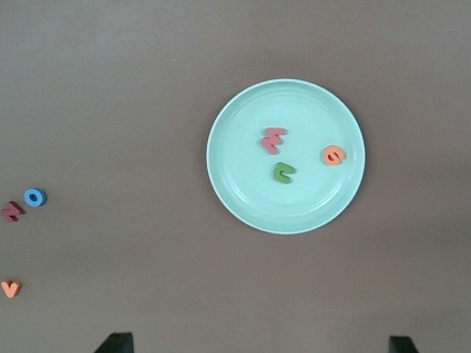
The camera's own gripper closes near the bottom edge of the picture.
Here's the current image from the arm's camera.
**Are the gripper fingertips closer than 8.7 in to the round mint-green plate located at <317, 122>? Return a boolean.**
false

